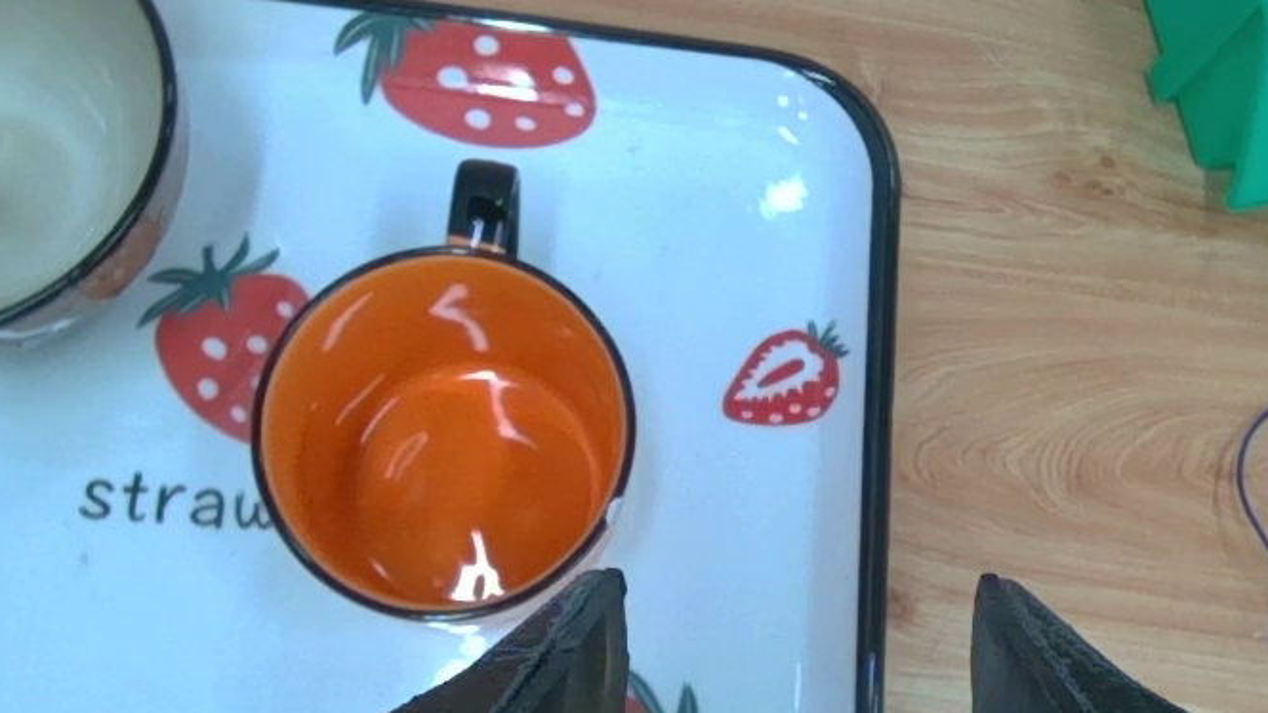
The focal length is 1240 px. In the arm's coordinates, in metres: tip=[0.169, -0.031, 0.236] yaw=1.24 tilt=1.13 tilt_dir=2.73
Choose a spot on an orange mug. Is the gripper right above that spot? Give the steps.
Orange mug: at (445, 410)
Where the gripper would land: (667, 700)
Gap right in the picture: about -0.069 m
Gap up in the picture: about 0.082 m
Picture right, in the arm's axes = (cos(yaw), sin(yaw)) = (cos(1.24), sin(1.24)) = (0.325, 0.946)
Picture up, in the arm's axes = (-sin(yaw), cos(yaw)) = (-0.946, 0.325)
Move = gap right * picture right + gap up * picture up = -0.069 * (0.325, 0.946) + 0.082 * (-0.946, 0.325) = (-0.100, -0.039) m
Target = tip + move = (0.169, -0.031) + (-0.100, -0.039) = (0.069, -0.070) m
Distance to move = sqrt((-0.100)^2 + (-0.039)^2) = 0.107 m
Lined up (within 0.02 m)? 0.107 >= 0.02, so no
